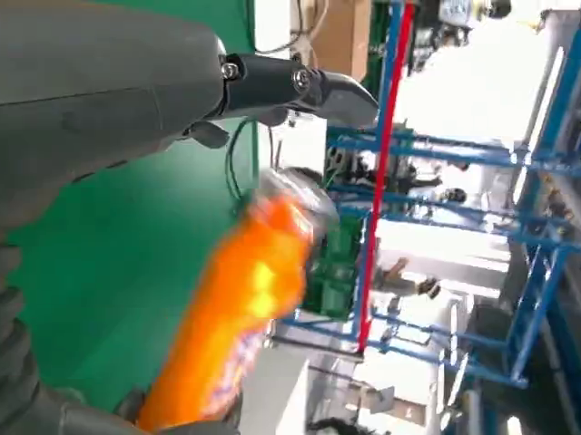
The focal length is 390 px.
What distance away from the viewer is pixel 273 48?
75.6 centimetres

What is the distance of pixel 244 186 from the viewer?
29.96 inches

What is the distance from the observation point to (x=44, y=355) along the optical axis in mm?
379

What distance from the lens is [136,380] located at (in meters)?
0.54

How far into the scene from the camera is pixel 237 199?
742mm
